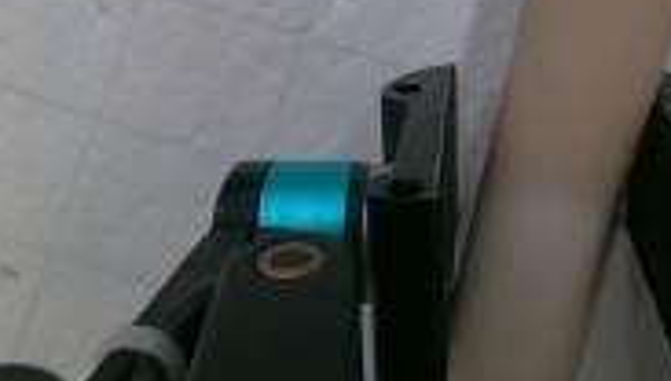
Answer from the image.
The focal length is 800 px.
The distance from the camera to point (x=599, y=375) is 110 millimetres.
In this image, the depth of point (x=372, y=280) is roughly 75 millimetres.
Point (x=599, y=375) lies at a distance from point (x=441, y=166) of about 52 millimetres.
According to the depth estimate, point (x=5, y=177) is 120 millimetres from the camera.
